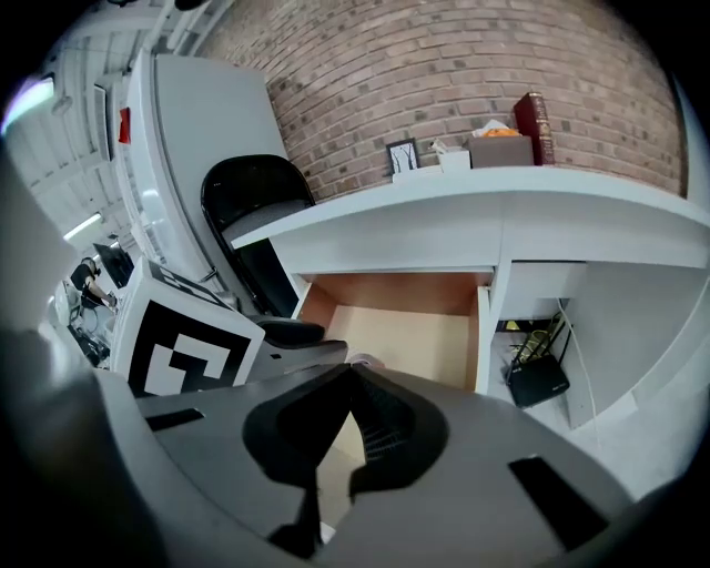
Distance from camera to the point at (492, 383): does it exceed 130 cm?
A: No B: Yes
A: No
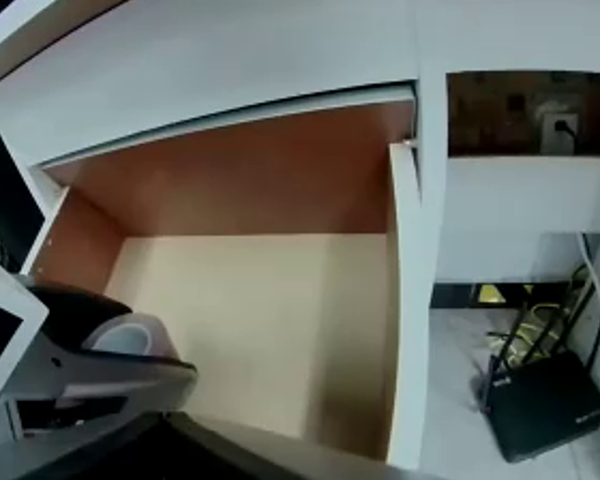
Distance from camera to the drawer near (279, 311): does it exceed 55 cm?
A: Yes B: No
B: No
